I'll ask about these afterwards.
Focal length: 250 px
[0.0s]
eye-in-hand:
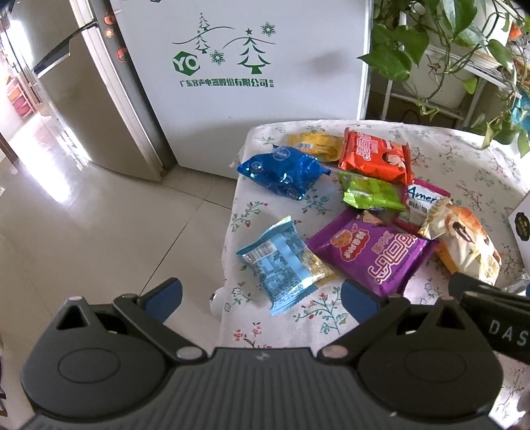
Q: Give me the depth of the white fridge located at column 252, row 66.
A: Looks like 36.7 centimetres.
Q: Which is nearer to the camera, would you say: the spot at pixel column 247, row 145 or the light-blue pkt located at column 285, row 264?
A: Going with the light-blue pkt located at column 285, row 264.
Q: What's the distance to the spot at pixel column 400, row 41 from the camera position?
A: I'd say 24.7 centimetres.
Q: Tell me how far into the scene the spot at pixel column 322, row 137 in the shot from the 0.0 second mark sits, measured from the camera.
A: About 33.9 centimetres from the camera.
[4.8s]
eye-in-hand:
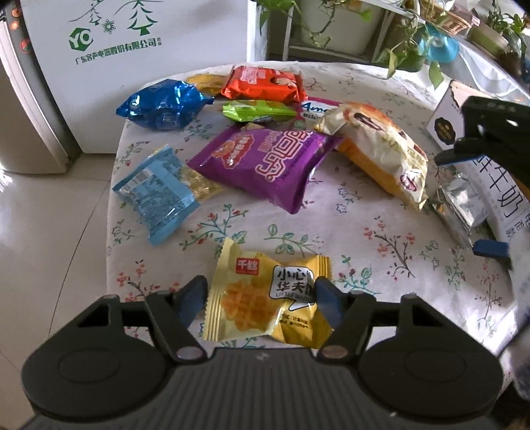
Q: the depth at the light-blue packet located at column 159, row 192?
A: Approximately 18.1 centimetres.
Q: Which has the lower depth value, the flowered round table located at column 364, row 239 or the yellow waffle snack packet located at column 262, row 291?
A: That's the yellow waffle snack packet.
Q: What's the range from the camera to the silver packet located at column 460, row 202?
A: Close to 18.3 centimetres.
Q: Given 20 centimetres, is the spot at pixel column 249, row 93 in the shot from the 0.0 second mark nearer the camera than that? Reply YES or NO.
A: NO.
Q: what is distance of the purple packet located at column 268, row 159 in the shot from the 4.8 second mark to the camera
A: The purple packet located at column 268, row 159 in the shot from the 4.8 second mark sits about 17.8 centimetres away.
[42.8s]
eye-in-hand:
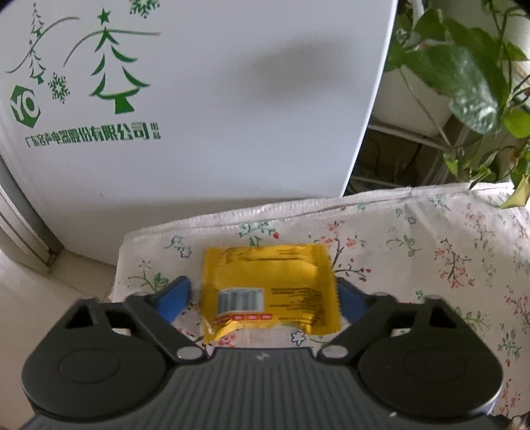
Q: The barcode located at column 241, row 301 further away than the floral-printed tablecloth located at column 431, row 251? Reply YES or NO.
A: NO.
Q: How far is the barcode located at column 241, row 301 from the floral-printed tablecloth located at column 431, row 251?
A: I'd say 16.3 centimetres.
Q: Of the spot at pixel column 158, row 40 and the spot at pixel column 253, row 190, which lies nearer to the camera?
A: The spot at pixel column 158, row 40 is the nearer one.
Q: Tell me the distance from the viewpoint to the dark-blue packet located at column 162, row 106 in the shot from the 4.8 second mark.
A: It's roughly 21.0 centimetres from the lens.
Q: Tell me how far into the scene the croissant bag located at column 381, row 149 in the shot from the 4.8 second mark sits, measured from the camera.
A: Close to 18.4 centimetres.
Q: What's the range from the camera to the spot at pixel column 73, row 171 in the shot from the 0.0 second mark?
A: Roughly 94.0 centimetres from the viewpoint.
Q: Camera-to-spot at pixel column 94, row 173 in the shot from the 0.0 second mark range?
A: Roughly 88.5 centimetres.
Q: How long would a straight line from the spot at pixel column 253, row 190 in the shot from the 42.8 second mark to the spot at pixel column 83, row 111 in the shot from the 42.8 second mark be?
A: Around 17.4 centimetres, point to point.
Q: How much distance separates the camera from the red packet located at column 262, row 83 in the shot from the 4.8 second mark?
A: Depth: 26.5 centimetres.
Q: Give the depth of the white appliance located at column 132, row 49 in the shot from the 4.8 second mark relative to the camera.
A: 32.0 centimetres, roughly.
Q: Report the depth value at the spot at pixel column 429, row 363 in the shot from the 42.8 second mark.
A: Around 4.7 centimetres.
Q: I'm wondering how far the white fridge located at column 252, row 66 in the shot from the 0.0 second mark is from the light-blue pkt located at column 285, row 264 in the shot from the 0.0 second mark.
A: Roughly 34.4 centimetres in a straight line.
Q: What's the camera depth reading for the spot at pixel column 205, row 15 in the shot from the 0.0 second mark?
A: It's roughly 30.0 centimetres from the lens.
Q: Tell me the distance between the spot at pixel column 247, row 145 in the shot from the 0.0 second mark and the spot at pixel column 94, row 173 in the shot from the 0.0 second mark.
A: It's about 88.1 centimetres.
